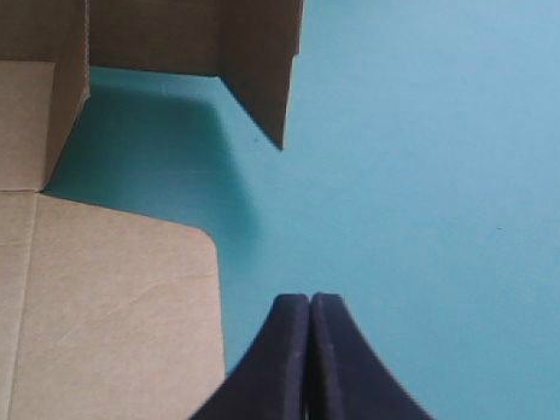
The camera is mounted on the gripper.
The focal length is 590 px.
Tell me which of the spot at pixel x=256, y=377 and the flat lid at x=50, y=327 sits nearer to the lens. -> the spot at pixel x=256, y=377
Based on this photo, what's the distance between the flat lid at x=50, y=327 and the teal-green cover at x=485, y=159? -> ~29.7 centimeters
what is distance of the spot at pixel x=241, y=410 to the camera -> ~7.9 centimeters
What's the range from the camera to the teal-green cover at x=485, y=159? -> ~41.7 centimeters
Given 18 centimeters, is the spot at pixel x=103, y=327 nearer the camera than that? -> no
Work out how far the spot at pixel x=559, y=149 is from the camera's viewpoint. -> ~43.3 centimeters
